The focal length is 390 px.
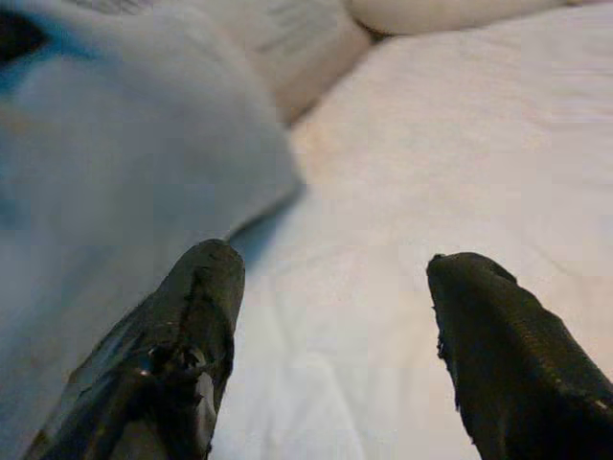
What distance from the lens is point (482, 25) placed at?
3.104 feet

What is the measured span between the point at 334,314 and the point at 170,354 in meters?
0.25

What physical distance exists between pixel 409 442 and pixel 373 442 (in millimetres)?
21

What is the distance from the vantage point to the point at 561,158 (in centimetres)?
41.0

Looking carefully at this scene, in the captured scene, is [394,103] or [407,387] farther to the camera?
[394,103]

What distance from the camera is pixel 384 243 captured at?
358 millimetres

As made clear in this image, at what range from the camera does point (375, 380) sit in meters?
0.25

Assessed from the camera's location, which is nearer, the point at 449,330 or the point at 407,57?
the point at 449,330

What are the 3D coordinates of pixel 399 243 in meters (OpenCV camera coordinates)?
(0.086, 0.016, 0.353)

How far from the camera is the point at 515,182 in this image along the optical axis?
15.44 inches

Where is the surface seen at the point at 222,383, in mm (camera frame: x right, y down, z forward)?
(-16, 31, 76)

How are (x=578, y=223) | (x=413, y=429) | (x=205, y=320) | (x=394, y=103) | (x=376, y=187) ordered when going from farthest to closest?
(x=394, y=103)
(x=376, y=187)
(x=578, y=223)
(x=413, y=429)
(x=205, y=320)

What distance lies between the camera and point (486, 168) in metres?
0.43

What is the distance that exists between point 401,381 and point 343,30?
33.44 inches

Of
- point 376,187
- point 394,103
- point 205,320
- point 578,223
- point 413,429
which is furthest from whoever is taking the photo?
point 394,103

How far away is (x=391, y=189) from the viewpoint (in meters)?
0.43

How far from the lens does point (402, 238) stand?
35.8 cm

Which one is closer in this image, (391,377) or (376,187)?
(391,377)

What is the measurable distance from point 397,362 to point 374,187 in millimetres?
233

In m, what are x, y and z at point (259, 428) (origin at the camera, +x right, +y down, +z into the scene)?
(-0.030, 0.132, 0.251)

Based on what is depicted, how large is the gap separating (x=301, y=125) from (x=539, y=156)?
1.241ft

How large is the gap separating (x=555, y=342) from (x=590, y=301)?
0.25m

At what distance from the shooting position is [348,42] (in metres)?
0.90
